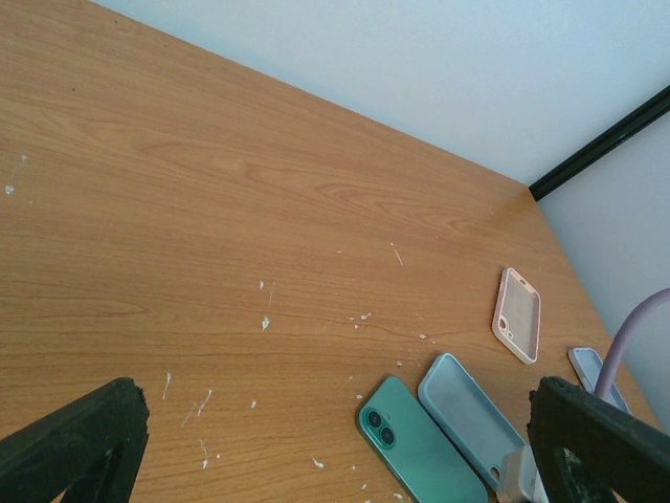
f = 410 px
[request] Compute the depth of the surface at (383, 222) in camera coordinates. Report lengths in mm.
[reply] 541mm.
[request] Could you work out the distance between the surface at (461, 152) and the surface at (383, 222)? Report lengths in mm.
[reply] 361mm.
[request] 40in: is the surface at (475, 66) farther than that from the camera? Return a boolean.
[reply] False
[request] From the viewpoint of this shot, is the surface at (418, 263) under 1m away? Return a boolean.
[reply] True
